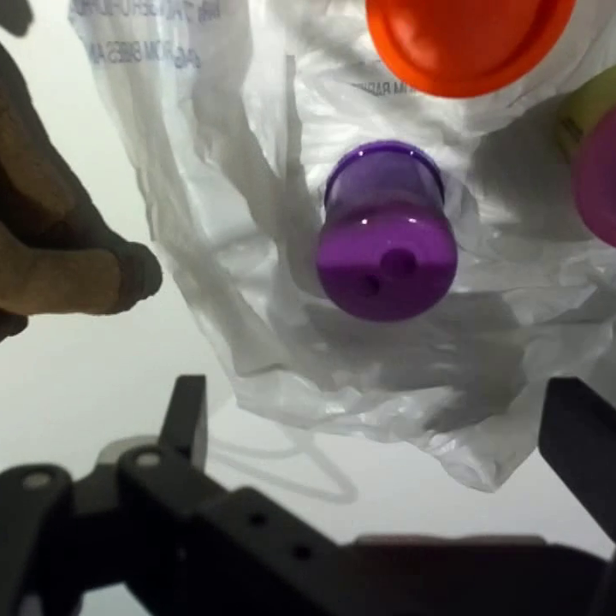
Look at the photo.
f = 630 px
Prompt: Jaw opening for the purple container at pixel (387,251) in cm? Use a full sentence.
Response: Side to side, the width of the purple container at pixel (387,251) is about 4.0 cm.

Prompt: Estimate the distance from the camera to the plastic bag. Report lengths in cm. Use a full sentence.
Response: The estimated depth of the plastic bag from the camera is 21.8 cm.

